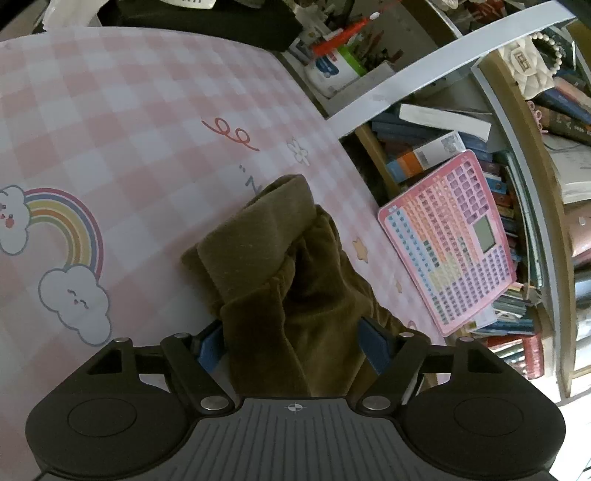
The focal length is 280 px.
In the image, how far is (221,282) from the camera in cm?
11.8

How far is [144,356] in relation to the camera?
0.083 meters

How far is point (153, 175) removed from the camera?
15.7cm

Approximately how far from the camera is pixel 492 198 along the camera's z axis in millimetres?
403

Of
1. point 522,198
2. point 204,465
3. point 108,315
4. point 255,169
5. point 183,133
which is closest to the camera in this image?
point 204,465

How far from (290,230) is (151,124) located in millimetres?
133

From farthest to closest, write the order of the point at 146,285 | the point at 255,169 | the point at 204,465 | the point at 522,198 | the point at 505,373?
the point at 522,198
the point at 255,169
the point at 146,285
the point at 505,373
the point at 204,465

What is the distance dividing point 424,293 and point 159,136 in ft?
1.540

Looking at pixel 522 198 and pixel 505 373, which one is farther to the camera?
pixel 522 198

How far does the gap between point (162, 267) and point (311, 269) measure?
3.33 inches

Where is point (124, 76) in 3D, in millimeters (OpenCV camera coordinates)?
(-139, -144, 155)

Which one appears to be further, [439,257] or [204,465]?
[439,257]

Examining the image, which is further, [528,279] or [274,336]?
[528,279]

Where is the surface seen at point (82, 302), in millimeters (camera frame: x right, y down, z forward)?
(-102, 22, 102)

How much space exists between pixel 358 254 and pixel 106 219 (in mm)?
272

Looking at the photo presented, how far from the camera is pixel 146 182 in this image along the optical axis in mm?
151

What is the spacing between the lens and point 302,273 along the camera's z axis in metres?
0.154

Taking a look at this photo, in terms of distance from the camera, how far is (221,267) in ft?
0.385

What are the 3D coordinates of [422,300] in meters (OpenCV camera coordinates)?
(0.231, 0.083, 0.467)

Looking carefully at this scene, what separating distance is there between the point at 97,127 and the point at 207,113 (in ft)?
0.352

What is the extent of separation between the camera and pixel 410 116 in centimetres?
35.7

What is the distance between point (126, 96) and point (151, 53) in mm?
81

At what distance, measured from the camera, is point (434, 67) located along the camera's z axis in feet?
1.010
